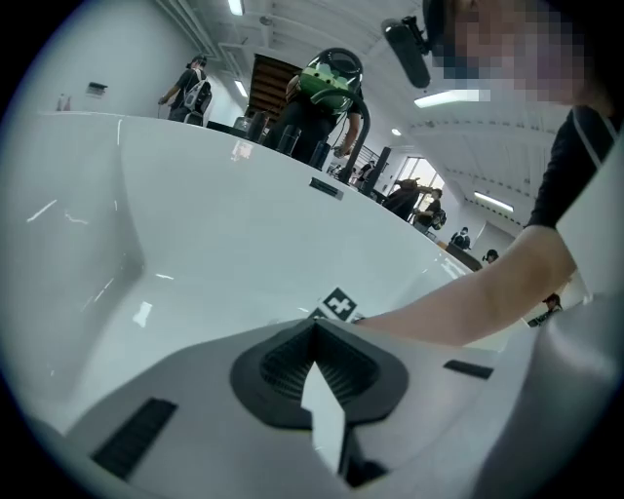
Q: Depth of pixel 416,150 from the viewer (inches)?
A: Approximately 100.5 in
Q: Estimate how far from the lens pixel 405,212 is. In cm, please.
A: Approximately 132.0 cm
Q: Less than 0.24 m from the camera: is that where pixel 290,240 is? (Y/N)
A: N
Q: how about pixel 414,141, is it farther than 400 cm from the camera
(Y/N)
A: N
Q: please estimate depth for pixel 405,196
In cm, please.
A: Approximately 138.0 cm
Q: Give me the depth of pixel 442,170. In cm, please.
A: Approximately 266.4 cm
